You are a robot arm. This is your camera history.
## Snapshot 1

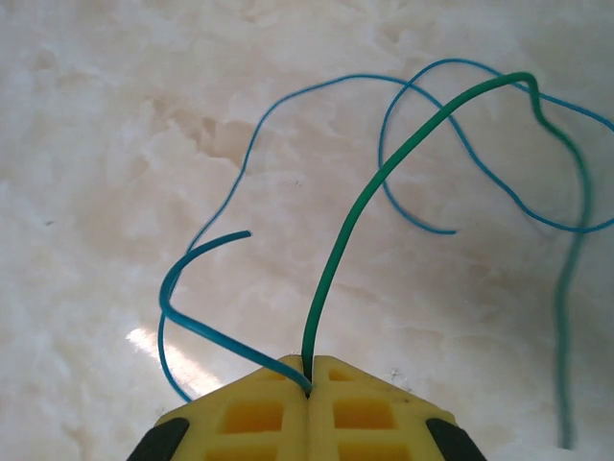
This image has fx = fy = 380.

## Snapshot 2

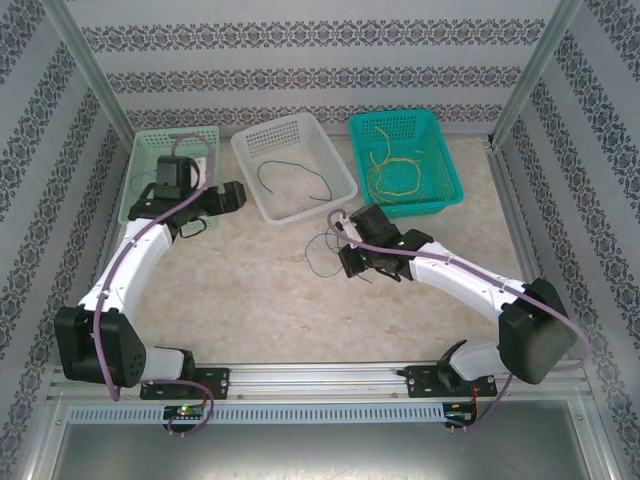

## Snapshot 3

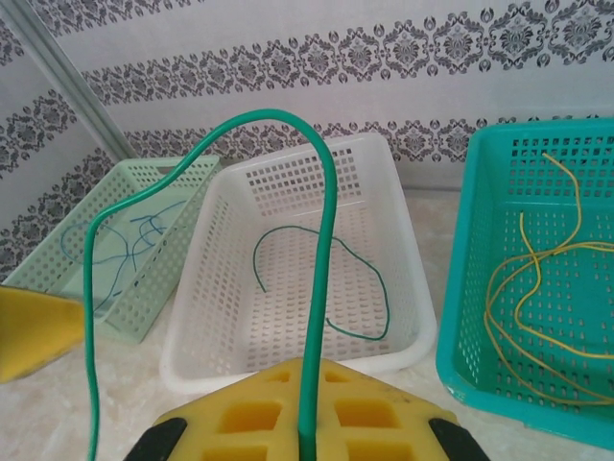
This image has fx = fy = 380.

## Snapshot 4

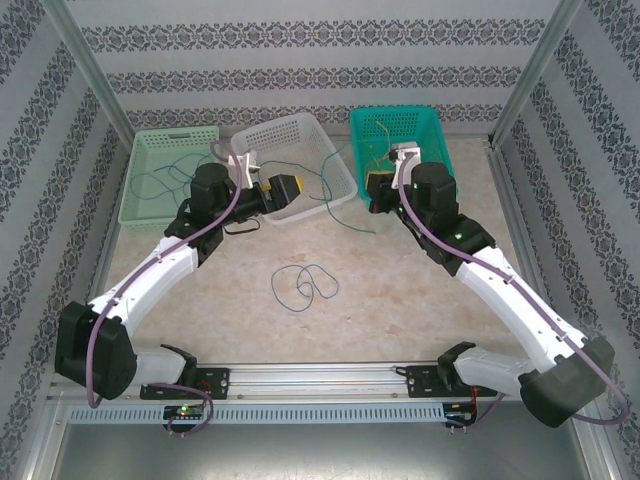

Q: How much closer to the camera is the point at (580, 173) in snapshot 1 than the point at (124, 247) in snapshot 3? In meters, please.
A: 0.506 m
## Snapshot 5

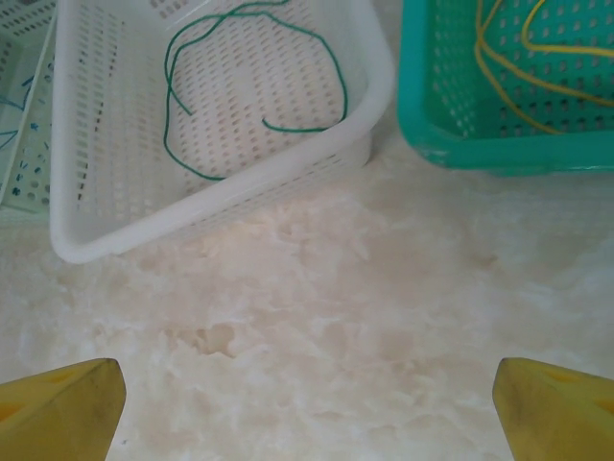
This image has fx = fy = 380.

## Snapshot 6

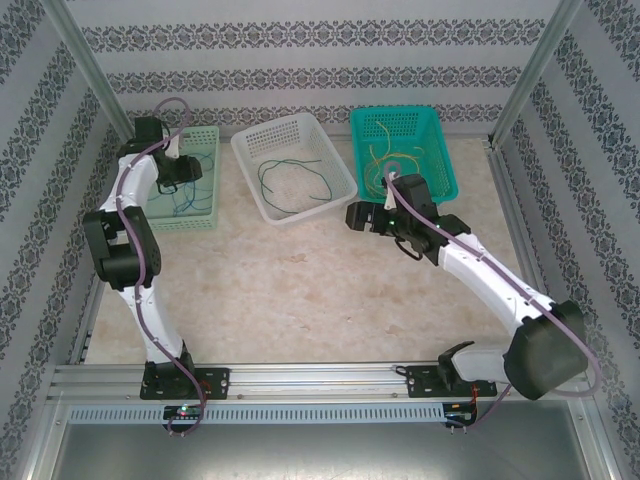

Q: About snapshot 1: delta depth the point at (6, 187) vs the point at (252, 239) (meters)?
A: About 0.034 m
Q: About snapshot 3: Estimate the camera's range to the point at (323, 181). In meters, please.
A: About 0.573 m
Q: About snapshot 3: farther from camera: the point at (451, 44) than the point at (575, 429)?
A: Yes
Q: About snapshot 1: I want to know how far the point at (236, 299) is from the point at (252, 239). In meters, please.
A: About 0.034 m
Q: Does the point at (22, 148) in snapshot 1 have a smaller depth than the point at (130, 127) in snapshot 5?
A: Yes
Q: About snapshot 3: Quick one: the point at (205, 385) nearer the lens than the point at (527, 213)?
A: Yes
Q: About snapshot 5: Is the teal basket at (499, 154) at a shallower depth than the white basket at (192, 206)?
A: Yes
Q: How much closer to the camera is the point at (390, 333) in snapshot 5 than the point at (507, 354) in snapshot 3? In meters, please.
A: 0.115 m
